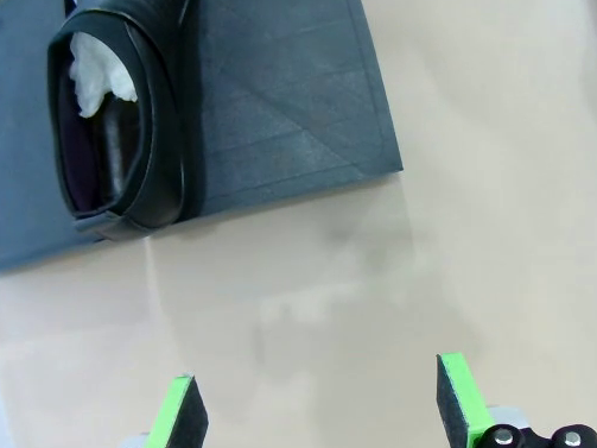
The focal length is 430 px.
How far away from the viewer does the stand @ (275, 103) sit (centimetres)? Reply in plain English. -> Roughly 28.6cm from the viewpoint.
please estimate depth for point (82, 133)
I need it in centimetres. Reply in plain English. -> The camera is 25.4cm from point (82, 133).
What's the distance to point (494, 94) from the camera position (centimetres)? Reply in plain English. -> Its depth is about 33.7cm.
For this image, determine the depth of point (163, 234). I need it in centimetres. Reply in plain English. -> Its depth is about 36.9cm.
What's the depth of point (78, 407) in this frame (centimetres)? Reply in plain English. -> Around 36.5cm.
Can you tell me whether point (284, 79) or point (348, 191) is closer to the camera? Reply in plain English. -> Point (284, 79) is the nearer one.
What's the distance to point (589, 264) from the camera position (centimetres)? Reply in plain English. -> Roughly 30.7cm.
